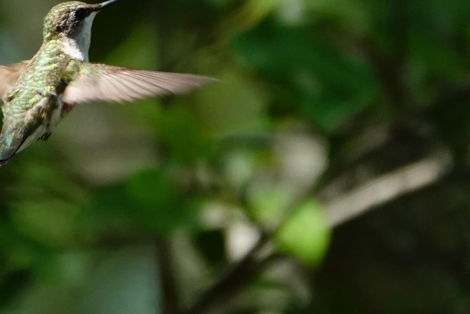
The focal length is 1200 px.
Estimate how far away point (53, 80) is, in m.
0.345
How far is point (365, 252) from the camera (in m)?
0.604
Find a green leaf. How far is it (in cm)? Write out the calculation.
Location: (306, 234)
Edge pixels: (301, 260), (311, 199)
Size in pixels = √((311 - 301)² + (260 - 199)²) = 62 px
Actual size ≈ 2.3 cm
Depth = focal length · actual size / size in pixels = 1200 · 2.3 / 62 = 44.5 cm
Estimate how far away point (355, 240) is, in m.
0.607
